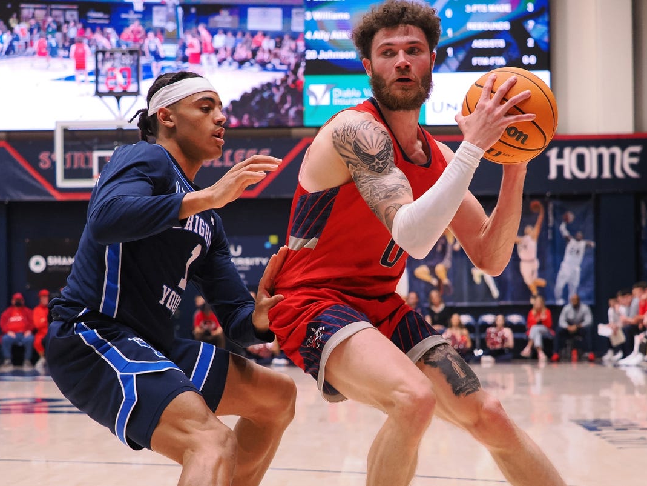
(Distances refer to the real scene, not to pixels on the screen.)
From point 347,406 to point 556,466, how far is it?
3652mm

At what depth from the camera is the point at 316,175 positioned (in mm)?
3201

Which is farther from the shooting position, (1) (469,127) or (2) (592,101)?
(2) (592,101)

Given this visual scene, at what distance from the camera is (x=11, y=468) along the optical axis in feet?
16.6

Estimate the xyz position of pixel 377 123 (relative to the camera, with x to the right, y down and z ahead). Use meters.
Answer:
(0.21, -0.48, 3.08)

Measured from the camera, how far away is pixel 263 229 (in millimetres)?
15830

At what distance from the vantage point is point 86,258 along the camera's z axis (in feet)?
10.2

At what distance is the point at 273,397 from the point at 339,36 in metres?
13.1

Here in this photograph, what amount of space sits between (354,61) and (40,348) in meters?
8.20

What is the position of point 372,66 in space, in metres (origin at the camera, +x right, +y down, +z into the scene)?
(0.21, -0.76, 3.33)

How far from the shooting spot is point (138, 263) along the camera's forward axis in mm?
3112

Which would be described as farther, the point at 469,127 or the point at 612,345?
the point at 612,345

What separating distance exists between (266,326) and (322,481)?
1.60 meters

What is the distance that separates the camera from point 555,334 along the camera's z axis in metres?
15.1

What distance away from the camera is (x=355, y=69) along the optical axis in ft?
51.2

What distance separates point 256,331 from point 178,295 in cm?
40

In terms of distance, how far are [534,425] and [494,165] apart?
8.73m

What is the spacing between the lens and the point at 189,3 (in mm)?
15706

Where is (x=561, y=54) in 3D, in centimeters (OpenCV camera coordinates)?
(494, -391, 1601)

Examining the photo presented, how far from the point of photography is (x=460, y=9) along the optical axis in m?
15.6

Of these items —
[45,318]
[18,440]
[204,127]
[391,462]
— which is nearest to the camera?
[391,462]

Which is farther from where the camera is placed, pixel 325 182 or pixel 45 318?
pixel 45 318

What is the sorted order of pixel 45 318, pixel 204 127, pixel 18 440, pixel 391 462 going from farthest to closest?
pixel 45 318
pixel 18 440
pixel 204 127
pixel 391 462
